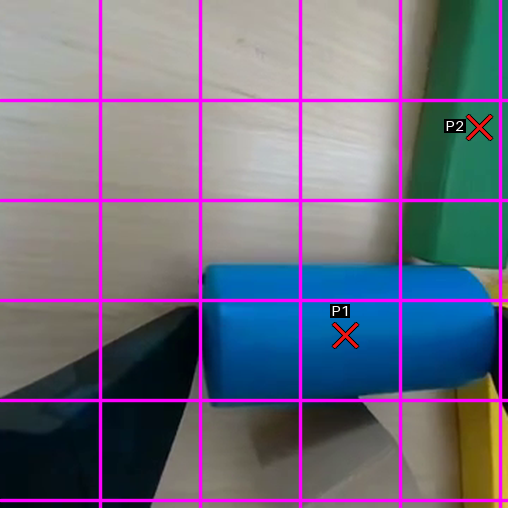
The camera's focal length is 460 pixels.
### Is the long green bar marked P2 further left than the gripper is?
no

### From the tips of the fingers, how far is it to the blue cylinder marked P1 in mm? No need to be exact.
18 mm

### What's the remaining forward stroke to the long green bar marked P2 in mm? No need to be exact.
11 mm

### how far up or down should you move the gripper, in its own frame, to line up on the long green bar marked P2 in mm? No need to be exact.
45 mm up

